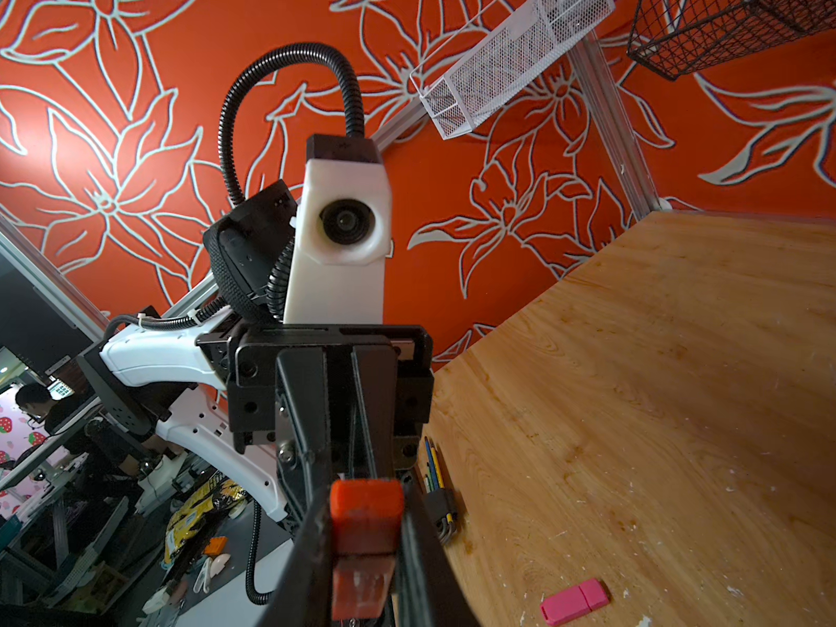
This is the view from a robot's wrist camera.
Prompt: Could you tell me how far to the left or right the orange cover at [361, 585] is from the fingers in m?
Response: Left 0.002 meters

Prompt: Estimate the vertical offset, in the tool frame, from the end-effector axis to the orange cover at [361, 585]. Report lengths in m.
Response: Down 0.007 meters

Prompt: Depth reading at the orange cover at [361, 585]?
A) 0.140 meters
B) 0.376 meters
C) 0.230 meters
D) 0.086 meters
Response: D

